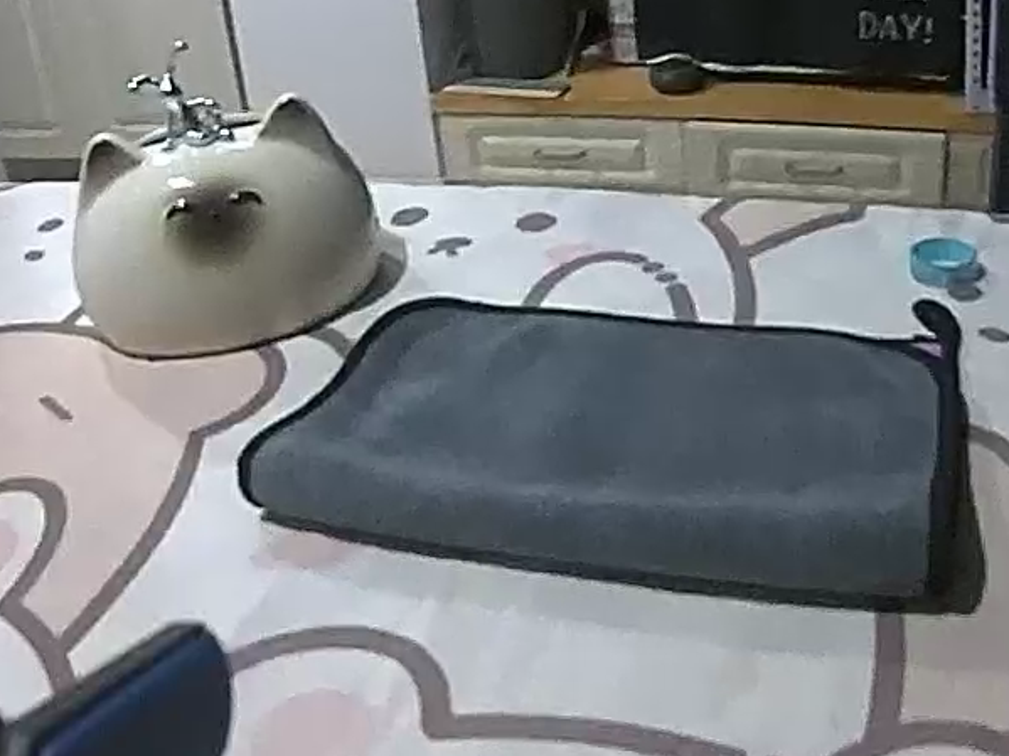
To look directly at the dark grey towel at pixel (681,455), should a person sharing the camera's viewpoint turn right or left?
Right.

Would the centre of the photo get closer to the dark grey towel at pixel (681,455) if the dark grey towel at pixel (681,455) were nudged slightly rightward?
No.

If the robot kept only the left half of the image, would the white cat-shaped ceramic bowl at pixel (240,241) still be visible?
Yes.

